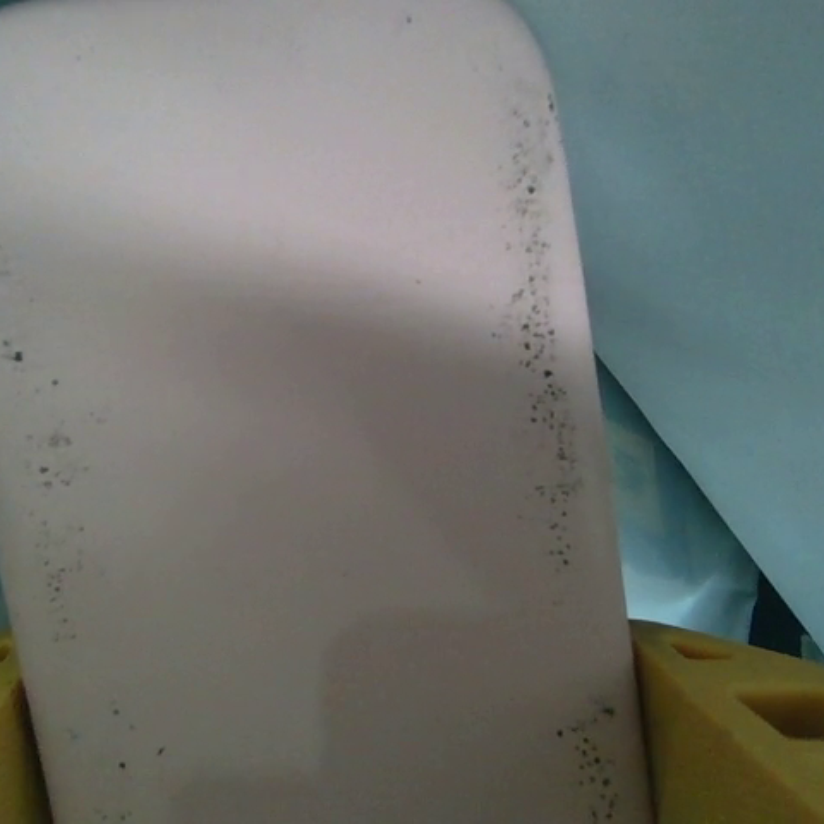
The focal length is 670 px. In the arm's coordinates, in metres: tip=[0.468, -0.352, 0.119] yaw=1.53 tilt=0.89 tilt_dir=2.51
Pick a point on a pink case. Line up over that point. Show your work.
Pink case: pixel (260, 344)
Going straight down, the gripper lands at: (343, 651)
Error right in the picture ~ -0.027 m
Error up in the picture ~ 0.032 m
Picture right, in the arm's axes = (cos(yaw), sin(yaw)) = (cos(1.53), sin(1.53)) = (0.041, 0.999)
Picture up, in the arm's axes = (-sin(yaw), cos(yaw)) = (-0.999, 0.041)
Move = error right * picture right + error up * picture up = -0.027 * (0.041, 0.999) + 0.032 * (-0.999, 0.041) = (-0.033, -0.026) m
Goal = tip + move = (0.468, -0.352) + (-0.033, -0.026) = (0.435, -0.378) m
Distance to move = sqrt((-0.033)**2 + (-0.026)**2) = 0.042 m
Lined up already (within 0.02 m)? 0.042 >= 0.02, so no
